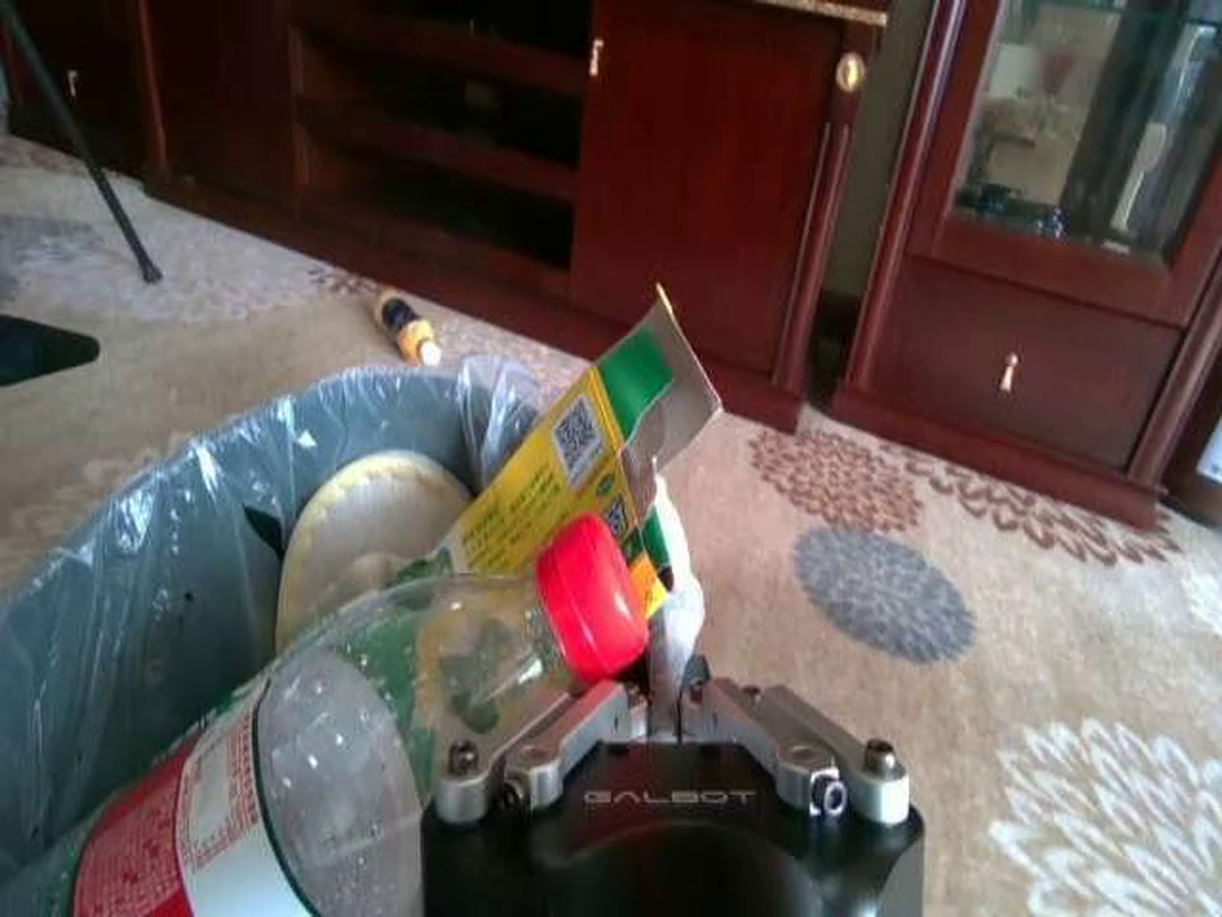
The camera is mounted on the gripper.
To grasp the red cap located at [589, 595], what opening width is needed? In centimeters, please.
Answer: 2.3 centimeters
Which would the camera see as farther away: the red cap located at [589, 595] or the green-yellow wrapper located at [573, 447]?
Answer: The green-yellow wrapper
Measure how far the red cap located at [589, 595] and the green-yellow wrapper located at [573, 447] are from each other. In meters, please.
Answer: 0.069 meters
